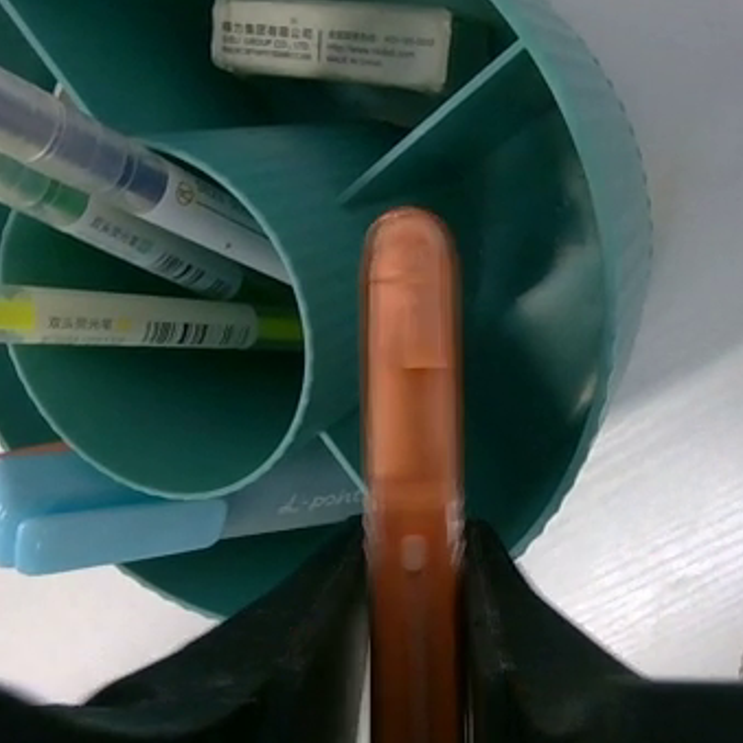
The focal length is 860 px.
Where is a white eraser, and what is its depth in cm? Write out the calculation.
Position in the image: (378, 44)
Opposite edges: (327, 80), (335, 1)
Size in the image = sqrt((335 - 327)^2 + (80 - 1)^2) = 79 px
Real size: about 1.5 cm
Depth = focal length * real size / size in the image = 860 * 1.5 / 79 = 16.3 cm
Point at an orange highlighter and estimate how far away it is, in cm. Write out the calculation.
Position in the image: (413, 369)
Opposite edges: (365, 523), (462, 522)
Size in the image = sqrt((462 - 365)^2 + (523 - 522)^2) = 97 px
Real size: about 1.3 cm
Depth = focal length * real size / size in the image = 860 * 1.3 / 97 = 11.5 cm
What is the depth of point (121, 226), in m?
0.14
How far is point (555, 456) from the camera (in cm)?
21.2
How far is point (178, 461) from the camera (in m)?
0.16
